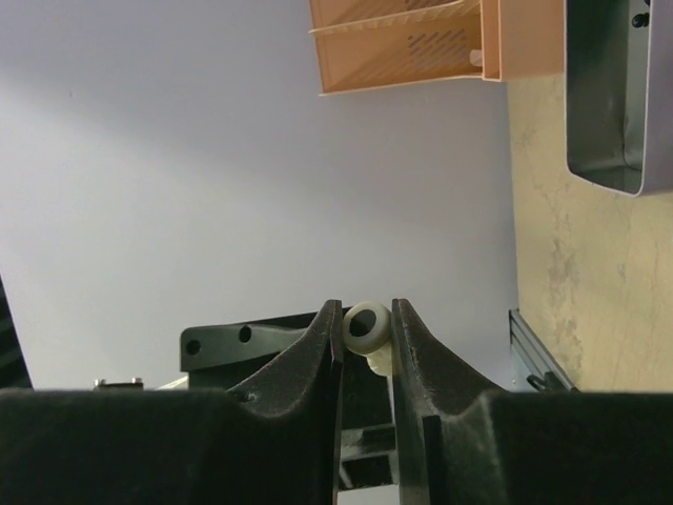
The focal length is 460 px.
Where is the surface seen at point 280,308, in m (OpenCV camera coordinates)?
(-0.099, 0.101, 0.827)

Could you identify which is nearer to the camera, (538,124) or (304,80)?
(538,124)

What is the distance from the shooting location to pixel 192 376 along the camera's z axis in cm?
23.0

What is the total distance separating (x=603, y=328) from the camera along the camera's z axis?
0.435 meters

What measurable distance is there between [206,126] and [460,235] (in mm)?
449

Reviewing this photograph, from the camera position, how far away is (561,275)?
1.752ft

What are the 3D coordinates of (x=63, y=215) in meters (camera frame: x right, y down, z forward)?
(-0.471, -0.064, 0.827)

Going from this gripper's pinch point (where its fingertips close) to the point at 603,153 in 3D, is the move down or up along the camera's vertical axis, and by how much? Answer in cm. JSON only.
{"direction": "up", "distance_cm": 9.8}

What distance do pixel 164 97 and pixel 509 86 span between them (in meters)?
0.534

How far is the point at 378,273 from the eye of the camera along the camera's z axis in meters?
0.787

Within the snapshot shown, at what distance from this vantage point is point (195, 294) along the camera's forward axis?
0.839m

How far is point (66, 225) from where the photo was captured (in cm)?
83.1

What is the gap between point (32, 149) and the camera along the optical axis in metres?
0.802

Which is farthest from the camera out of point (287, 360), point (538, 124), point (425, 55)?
point (425, 55)

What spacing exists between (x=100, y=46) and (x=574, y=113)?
0.713 m

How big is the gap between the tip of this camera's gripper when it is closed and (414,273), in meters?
0.643

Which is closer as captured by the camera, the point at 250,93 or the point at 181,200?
the point at 250,93

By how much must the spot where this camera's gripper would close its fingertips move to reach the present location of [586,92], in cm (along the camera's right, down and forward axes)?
(18.2, -14.2, 18.9)

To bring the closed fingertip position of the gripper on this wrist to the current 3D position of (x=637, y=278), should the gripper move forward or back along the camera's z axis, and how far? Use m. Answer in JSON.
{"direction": "forward", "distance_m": 0.208}

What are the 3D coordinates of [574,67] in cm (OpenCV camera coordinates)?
(18.1, -14.1, 33.4)

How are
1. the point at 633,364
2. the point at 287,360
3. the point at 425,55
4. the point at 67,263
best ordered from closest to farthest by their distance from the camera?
the point at 287,360 < the point at 633,364 < the point at 425,55 < the point at 67,263

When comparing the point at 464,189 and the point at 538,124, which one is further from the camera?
the point at 464,189

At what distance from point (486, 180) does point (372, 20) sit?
0.979 ft

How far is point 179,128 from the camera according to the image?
761 mm

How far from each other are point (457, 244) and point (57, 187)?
0.688 metres

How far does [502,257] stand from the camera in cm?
75.3

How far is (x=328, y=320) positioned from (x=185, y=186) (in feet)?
2.373
